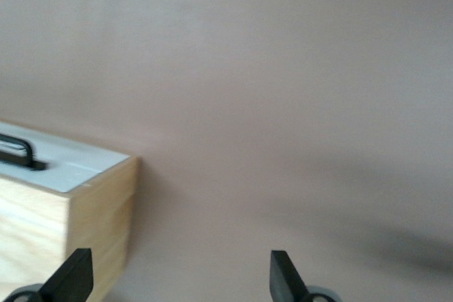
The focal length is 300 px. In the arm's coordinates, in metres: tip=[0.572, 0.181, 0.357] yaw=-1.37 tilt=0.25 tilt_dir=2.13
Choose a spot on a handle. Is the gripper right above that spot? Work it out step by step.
Handle: at (27, 161)
Spot straight below the gripper: (245, 140)
Gap right in the picture ≈ -0.281 m
Gap up in the picture ≈ -0.007 m
Picture right, in the arm's axes = (cos(yaw), sin(yaw)) = (cos(-1.37), sin(-1.37)) = (0.199, -0.980)
Picture up, in the arm's axes = (-sin(yaw), cos(yaw)) = (0.980, 0.199)
Move = gap right × picture right + gap up × picture up = -0.281 × (0.199, -0.980) + (-0.007) × (0.980, 0.199) = (-0.063, 0.274) m
Goal = tip + move = (0.572, 0.181) + (-0.063, 0.274) = (0.509, 0.455) m
Length of the move = √((-0.063)² + 0.274²) = 0.281 m
Lined up (within 0.02 m)? 0.281 ≥ 0.02, so no
